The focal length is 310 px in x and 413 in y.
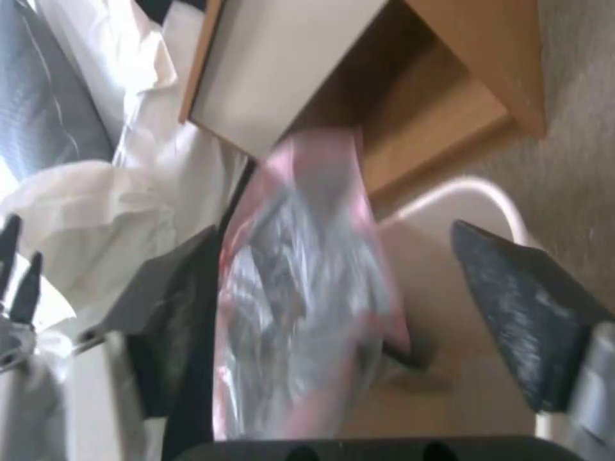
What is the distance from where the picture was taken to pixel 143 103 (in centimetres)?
62.8

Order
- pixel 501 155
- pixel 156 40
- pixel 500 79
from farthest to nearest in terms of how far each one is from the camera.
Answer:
pixel 156 40 > pixel 501 155 > pixel 500 79

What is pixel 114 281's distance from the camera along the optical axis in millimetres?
494

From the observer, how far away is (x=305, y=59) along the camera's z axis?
16.53 inches

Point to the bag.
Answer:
(301, 289)

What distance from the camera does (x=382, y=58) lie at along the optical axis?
2.483 ft

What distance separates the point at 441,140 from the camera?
21.01 inches

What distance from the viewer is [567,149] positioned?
408 millimetres

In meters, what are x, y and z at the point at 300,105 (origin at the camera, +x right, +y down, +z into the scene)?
(-0.013, -0.145, 0.487)

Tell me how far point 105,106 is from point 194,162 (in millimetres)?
270

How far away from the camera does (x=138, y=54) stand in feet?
2.161

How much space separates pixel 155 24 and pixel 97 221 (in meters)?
0.409

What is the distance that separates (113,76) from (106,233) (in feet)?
1.166

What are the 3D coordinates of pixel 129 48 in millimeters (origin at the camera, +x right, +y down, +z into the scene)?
(-391, -294, 669)

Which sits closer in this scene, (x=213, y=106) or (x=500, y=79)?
(x=500, y=79)

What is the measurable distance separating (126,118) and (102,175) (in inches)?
7.10

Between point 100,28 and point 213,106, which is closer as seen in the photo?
point 213,106

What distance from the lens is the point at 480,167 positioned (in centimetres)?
51.8
